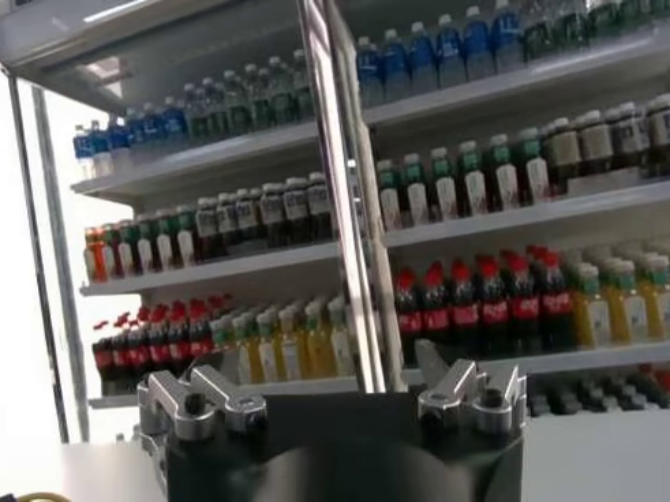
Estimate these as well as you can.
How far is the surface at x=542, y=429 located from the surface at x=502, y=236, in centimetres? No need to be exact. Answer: 91 centimetres
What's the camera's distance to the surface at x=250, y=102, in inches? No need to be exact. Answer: 52 inches
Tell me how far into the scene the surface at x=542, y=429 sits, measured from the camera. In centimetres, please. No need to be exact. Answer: 57 centimetres
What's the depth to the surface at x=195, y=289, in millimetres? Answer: 1636 millimetres
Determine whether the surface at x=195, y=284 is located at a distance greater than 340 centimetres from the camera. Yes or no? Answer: no
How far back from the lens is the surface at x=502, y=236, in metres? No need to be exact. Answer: 1.40 metres
